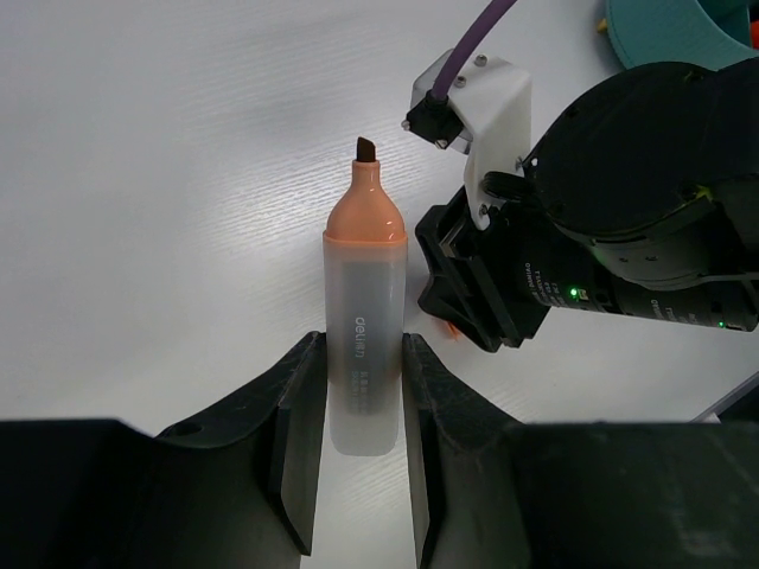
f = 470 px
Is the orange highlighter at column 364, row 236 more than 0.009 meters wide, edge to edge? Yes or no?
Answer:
Yes.
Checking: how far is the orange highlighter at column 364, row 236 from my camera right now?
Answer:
Roughly 4.8 inches from the viewpoint.
